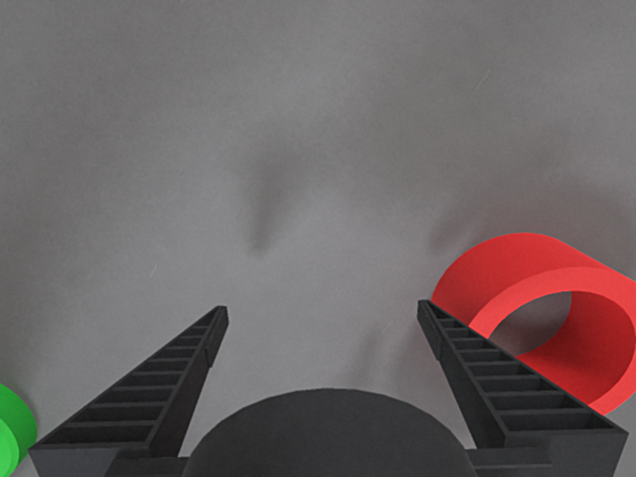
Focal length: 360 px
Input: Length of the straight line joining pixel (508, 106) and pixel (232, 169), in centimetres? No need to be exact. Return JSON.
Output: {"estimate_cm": 15}
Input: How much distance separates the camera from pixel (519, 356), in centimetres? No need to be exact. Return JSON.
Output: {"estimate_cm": 24}
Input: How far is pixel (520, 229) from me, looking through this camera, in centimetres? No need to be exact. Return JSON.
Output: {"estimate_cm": 21}
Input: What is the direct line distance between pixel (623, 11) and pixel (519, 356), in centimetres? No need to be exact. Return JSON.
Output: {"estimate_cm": 20}
